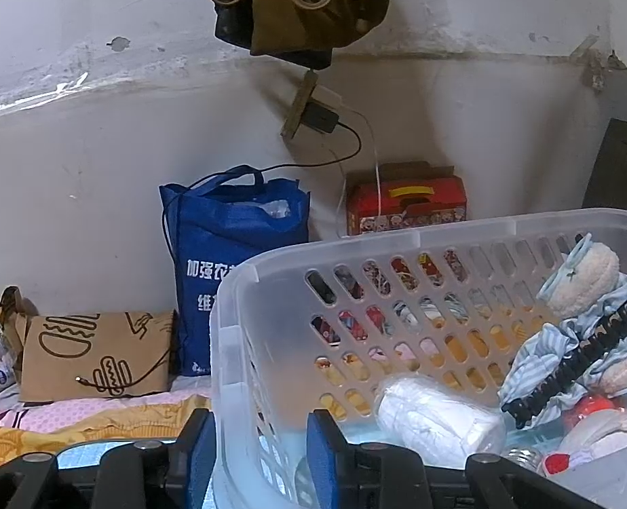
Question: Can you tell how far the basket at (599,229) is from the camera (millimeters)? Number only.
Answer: 296

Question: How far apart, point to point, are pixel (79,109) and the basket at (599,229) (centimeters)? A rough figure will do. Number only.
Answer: 85

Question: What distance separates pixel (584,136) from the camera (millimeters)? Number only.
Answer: 1163

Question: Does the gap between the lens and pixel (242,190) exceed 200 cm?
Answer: Nope.

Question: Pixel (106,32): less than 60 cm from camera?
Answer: Nope.

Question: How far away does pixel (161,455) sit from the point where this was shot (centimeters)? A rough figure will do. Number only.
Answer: 9

